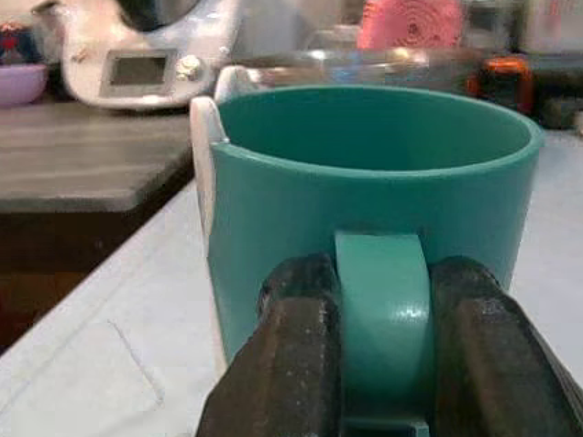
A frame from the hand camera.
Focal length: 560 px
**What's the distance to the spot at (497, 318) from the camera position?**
Around 0.071 m.

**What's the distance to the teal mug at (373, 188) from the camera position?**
Around 0.095 m.

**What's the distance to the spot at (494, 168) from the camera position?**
Around 0.100 m.

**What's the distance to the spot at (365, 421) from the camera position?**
Around 0.080 m.

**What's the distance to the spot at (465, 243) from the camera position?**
Around 0.104 m.

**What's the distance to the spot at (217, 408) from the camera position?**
Around 0.063 m.

